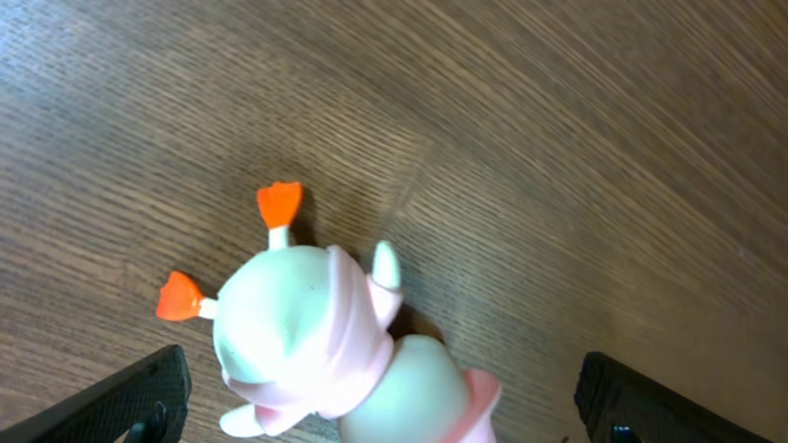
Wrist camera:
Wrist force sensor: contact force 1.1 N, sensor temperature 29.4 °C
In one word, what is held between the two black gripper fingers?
Nothing
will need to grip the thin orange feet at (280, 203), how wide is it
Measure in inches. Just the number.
0.6
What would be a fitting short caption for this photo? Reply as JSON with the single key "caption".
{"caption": "A pale mint and pink toy with orange feet lying on a brown wood-grain surface"}
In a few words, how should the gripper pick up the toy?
Gently, around its body, avoiding the thin legs.
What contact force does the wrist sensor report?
The wrist sensor reports a contact force of 1.1 N.
